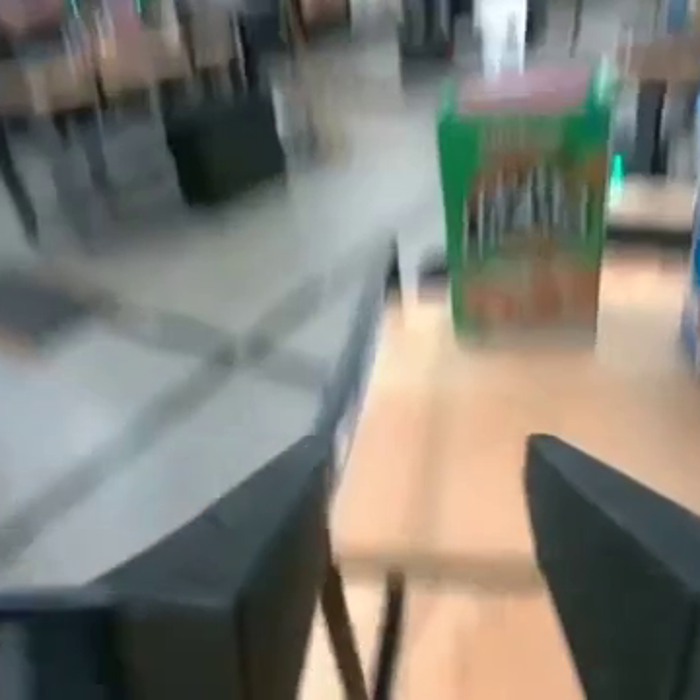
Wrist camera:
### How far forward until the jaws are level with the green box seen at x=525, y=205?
Approximately 0.199m.

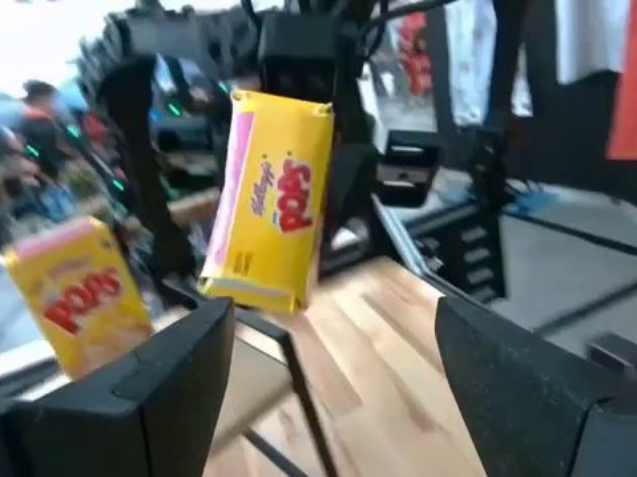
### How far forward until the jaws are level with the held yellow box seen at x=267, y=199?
Approximately 0.054m.

